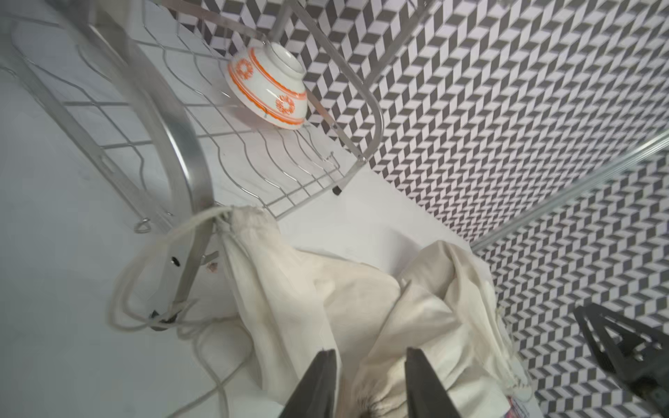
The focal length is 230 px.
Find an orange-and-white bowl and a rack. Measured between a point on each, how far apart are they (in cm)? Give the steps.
Orange-and-white bowl: pixel (266, 73), depth ≈ 30.0 cm
Rack: pixel (131, 87), depth ≈ 9.0 cm
Offset across the image ≈ 13.1 cm
Depth offset = 30.0 − 9.0 = 21.0 cm
Total distance = √(offset across the image² + depth offset²) = √(13.1² + 21.0²) = 24.8 cm
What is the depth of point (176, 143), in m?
0.098
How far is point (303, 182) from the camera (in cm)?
39.9
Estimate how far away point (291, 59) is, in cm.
31.9
